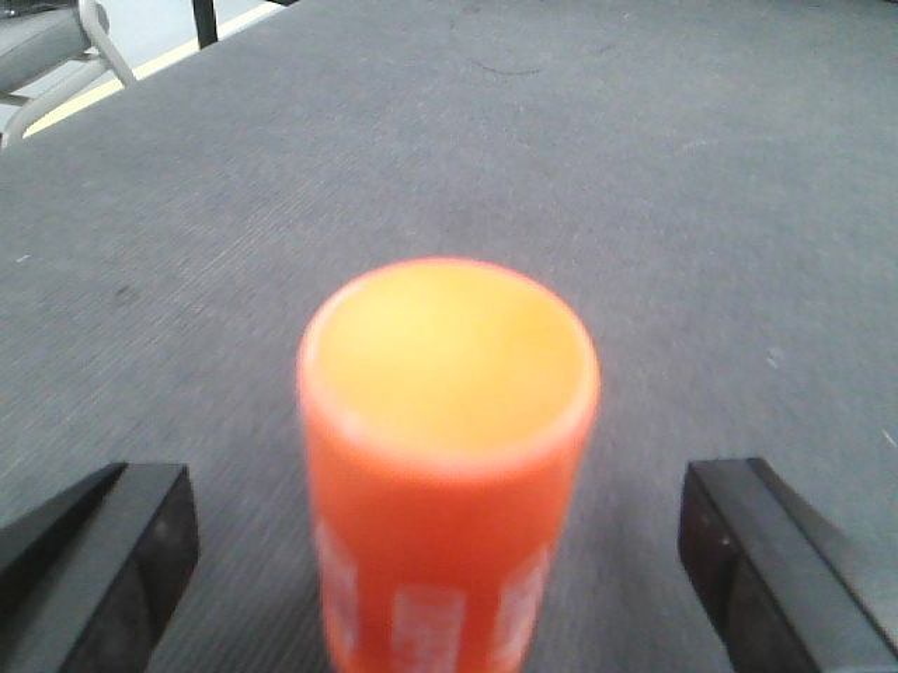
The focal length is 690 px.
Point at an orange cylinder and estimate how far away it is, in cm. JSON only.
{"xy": [446, 375], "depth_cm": 9.0}
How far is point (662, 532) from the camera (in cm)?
14.3
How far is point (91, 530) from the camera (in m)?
0.088
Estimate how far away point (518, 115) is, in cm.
28.6
